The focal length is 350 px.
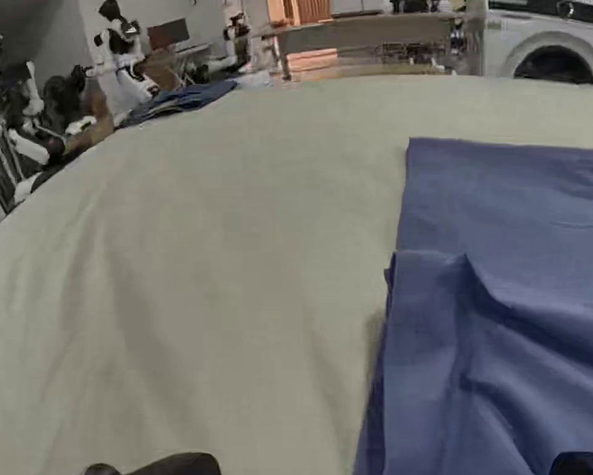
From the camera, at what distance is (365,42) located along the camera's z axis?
1.329 metres

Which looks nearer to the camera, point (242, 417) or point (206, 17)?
point (242, 417)

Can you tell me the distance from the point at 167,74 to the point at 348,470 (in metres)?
4.706

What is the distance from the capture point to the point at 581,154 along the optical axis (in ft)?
0.830

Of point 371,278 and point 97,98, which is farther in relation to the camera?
point 97,98

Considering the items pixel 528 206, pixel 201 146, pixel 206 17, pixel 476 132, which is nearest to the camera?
pixel 528 206

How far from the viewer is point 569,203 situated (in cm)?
21.6

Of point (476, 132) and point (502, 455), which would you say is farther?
point (476, 132)

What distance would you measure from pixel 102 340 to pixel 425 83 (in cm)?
73.0

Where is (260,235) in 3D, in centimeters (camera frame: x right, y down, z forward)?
(-2.8, -0.2, 27.4)

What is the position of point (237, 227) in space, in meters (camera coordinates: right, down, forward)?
(-0.050, -0.009, 0.293)

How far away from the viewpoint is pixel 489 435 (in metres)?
0.109

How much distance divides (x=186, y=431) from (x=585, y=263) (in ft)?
0.820

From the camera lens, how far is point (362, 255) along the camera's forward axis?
22.6 cm

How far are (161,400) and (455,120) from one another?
0.462 m

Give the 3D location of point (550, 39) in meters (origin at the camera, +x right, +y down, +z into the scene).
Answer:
(0.855, -0.783, 0.928)

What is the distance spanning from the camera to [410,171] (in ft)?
1.006

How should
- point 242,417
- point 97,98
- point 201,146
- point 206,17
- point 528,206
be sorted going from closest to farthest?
1. point 242,417
2. point 528,206
3. point 201,146
4. point 97,98
5. point 206,17

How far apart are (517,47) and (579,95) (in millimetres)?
620

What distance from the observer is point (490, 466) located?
0.326 feet

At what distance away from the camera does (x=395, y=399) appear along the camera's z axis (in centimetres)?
13.4

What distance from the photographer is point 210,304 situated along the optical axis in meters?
0.222

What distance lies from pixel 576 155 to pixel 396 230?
206 mm
